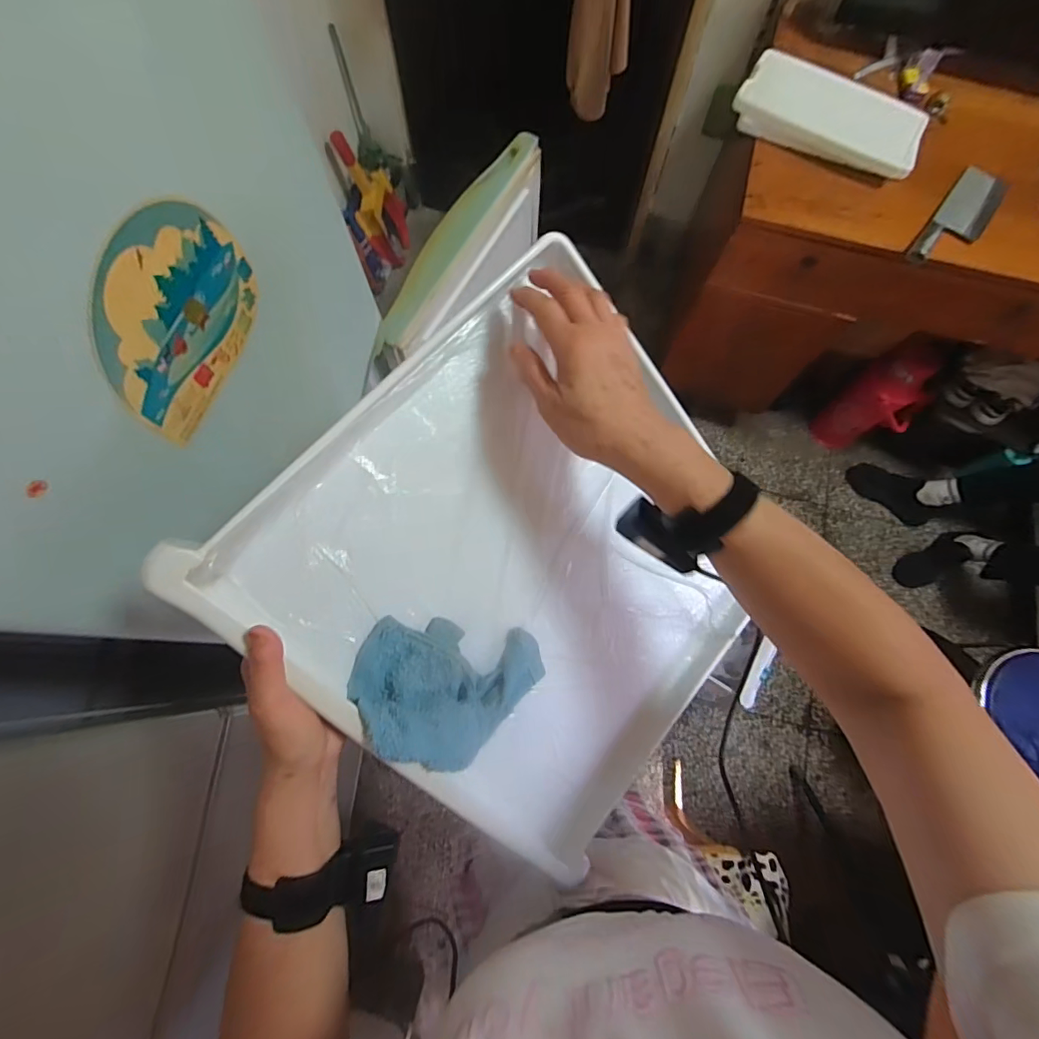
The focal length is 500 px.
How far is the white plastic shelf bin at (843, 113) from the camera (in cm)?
98.6
